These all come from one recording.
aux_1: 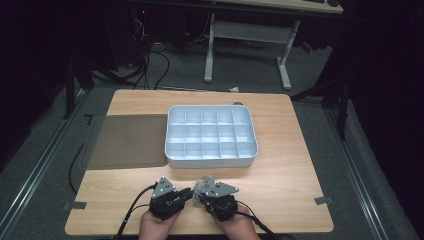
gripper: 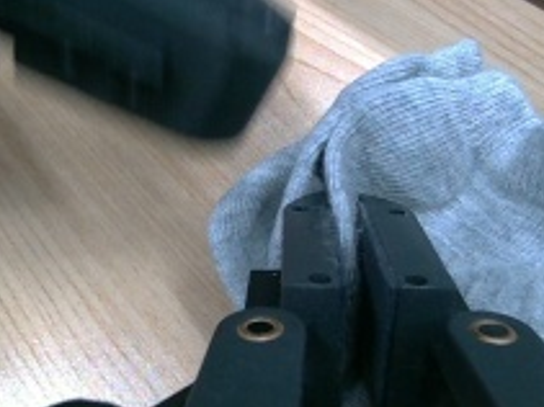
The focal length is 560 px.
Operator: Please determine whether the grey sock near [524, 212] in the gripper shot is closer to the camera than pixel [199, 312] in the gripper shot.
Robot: yep
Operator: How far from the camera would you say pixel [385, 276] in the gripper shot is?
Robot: Roughly 2.8 inches.
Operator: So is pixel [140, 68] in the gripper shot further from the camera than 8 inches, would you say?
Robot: nope
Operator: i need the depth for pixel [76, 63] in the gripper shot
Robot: Looks like 3.6 inches.
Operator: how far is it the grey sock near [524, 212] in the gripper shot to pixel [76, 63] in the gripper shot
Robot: That's roughly 3.0 inches.
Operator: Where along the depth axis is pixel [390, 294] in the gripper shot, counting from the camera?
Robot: Roughly 2.7 inches.
